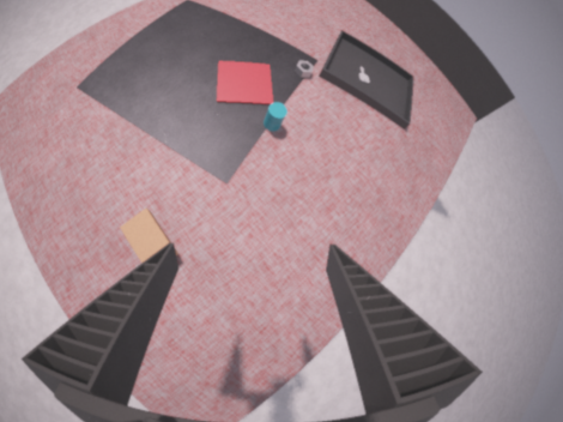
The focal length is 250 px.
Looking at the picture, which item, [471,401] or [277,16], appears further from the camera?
[471,401]

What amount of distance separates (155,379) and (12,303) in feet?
3.890

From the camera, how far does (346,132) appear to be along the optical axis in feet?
1.505

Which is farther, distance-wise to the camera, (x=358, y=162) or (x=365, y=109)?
(x=365, y=109)

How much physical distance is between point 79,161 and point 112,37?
1.000ft

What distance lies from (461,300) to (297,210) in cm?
162.5

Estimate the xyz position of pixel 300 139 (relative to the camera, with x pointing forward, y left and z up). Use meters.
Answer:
(0.427, -0.033, 0.123)

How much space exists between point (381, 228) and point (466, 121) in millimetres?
536

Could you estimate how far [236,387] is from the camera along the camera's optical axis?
31.4 centimetres

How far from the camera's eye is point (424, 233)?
1.332 m

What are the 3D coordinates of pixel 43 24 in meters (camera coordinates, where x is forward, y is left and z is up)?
(0.933, 1.822, 1.448)

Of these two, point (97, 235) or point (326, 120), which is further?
point (326, 120)

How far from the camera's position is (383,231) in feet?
1.425

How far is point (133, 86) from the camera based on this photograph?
0.364m

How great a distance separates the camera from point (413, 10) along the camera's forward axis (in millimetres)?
550

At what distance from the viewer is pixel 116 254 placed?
31.0 centimetres

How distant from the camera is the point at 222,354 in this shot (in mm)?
321
